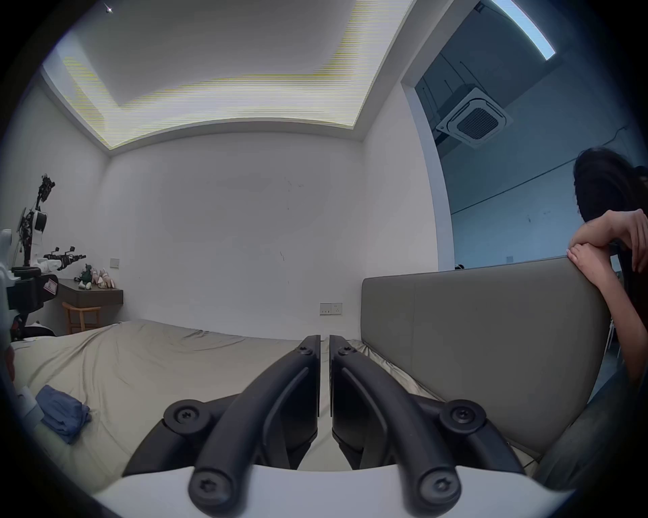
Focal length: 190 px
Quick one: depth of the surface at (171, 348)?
0.82 metres
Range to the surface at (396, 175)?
1.09 metres
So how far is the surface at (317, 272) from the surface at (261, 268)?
0.43 metres
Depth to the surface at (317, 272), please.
1.48 metres
